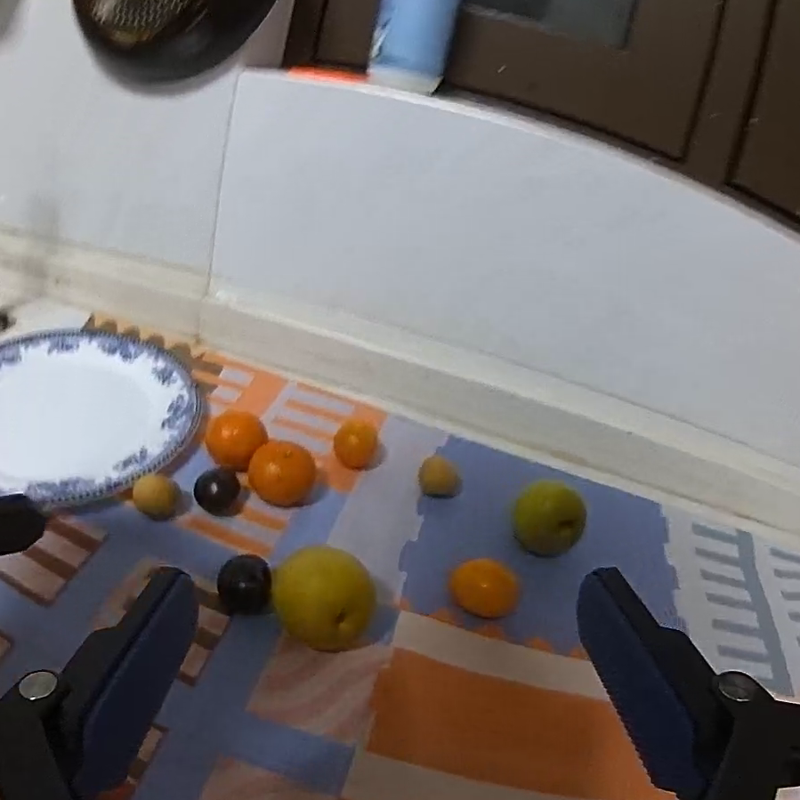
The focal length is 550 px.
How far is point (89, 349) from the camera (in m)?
0.411
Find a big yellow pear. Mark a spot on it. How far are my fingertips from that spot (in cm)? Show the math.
Where the fingertips would meet: pixel (392, 569), depth ≈ 12.9 cm
Big yellow pear: pixel (323, 596), depth ≈ 23.1 cm
Ahead = object depth - fingertip depth = 23.1 - 12.9 = 10.2 cm
Right of the fingertips ≈ -2.9 cm
Down from the fingertips ≈ 4.2 cm
Total distance = sqrt(ahead^2 + right^2 + down^2) = sqrt(10.2^2 + (-2.9)^2 + 4.2^2) = 11.4 cm
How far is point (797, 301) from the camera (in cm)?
34.4
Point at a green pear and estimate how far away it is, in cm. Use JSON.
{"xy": [547, 517], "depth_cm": 31.9}
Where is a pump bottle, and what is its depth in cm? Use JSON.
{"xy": [420, 1], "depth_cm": 31.7}
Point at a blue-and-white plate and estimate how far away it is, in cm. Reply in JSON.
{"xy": [58, 418], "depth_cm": 33.7}
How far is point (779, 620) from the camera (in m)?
0.318
